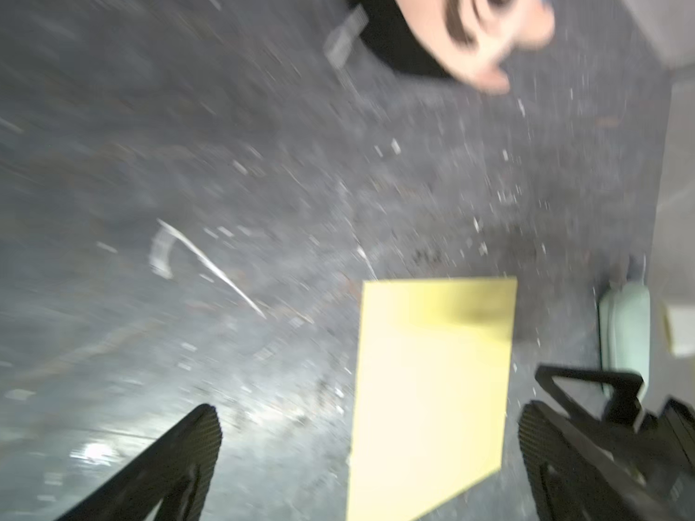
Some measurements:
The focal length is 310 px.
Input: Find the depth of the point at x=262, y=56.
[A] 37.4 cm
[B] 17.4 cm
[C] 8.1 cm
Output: [B] 17.4 cm
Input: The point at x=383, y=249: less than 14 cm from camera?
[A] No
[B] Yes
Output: [A] No
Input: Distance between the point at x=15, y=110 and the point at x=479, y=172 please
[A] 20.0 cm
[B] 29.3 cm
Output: [B] 29.3 cm
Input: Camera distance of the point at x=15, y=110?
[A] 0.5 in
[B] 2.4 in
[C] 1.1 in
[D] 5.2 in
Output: [D] 5.2 in
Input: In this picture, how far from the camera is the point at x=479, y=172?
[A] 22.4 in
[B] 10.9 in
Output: [B] 10.9 in
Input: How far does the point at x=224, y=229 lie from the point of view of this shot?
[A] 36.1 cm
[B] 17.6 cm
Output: [B] 17.6 cm
